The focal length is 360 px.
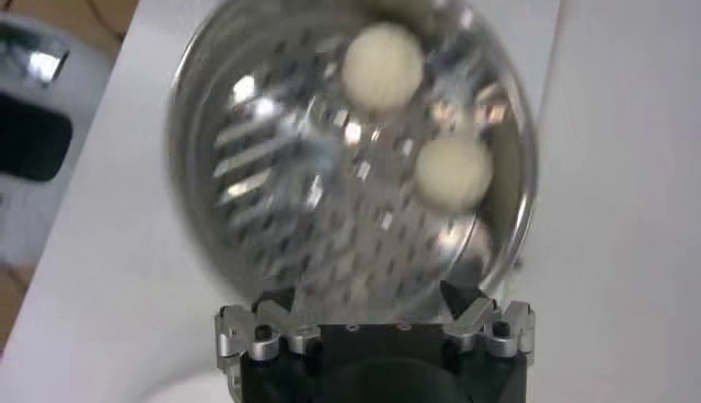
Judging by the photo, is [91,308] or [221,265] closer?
[221,265]

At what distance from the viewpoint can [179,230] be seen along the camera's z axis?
43.1 cm

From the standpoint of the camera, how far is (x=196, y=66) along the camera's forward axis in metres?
0.252

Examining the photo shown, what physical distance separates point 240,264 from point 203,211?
5.3 cm

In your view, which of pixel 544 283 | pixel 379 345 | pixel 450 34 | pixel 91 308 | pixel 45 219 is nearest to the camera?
pixel 379 345

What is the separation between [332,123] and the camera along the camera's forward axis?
1.124 feet

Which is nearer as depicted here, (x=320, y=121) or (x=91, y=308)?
(x=320, y=121)

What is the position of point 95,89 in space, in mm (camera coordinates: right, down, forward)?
(-617, -285, 855)

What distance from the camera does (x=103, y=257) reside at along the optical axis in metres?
0.408

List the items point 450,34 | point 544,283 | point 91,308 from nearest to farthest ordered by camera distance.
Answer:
point 450,34 → point 91,308 → point 544,283

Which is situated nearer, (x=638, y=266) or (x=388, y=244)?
(x=388, y=244)

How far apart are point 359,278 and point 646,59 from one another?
57.9 centimetres

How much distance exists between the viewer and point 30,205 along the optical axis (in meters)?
0.812

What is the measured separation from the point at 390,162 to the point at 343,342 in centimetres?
23.0

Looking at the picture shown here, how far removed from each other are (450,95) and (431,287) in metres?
0.194

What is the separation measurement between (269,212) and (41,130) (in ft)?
2.738

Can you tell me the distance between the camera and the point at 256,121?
12.70 inches

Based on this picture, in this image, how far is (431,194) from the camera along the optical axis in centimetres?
34.7

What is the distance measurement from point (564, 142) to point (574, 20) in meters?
0.221

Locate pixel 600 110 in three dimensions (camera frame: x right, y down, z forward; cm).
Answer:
(37.4, -14.8, 54.0)

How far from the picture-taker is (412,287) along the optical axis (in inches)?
13.74

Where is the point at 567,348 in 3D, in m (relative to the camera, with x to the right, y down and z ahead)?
(0.312, 0.204, 0.520)

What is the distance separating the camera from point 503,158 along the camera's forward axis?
341mm
